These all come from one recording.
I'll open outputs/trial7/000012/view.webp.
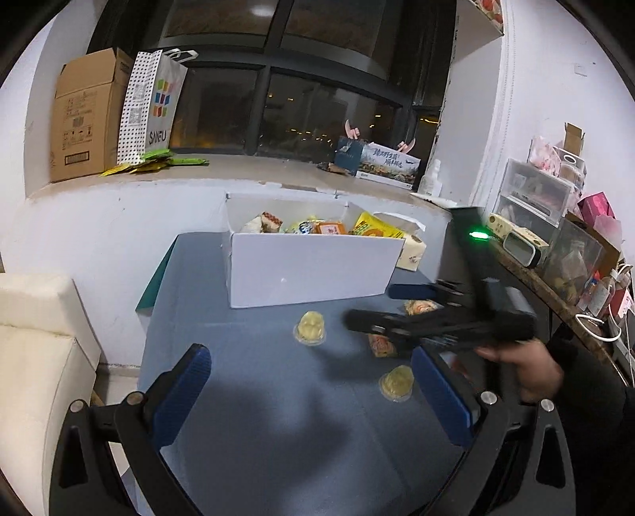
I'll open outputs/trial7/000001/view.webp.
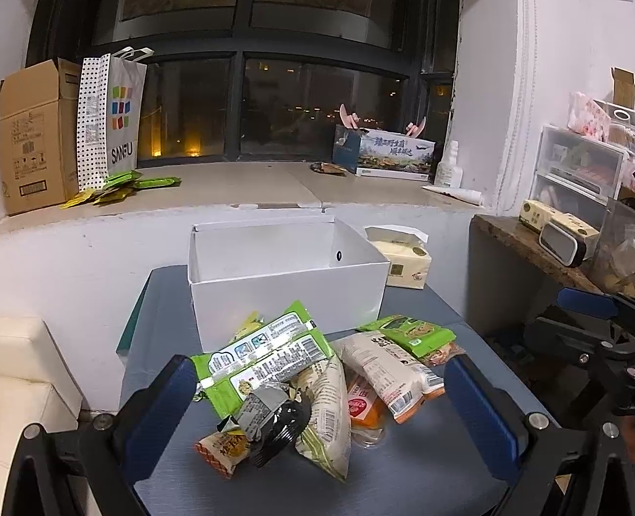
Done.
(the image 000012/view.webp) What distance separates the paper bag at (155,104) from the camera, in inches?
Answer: 20.6 inches.
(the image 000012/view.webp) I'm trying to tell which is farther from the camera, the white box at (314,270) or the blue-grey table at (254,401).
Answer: The white box.
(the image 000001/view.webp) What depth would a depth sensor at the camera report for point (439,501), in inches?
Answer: 8.6 inches.
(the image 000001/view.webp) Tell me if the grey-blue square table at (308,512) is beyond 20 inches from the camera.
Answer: No.
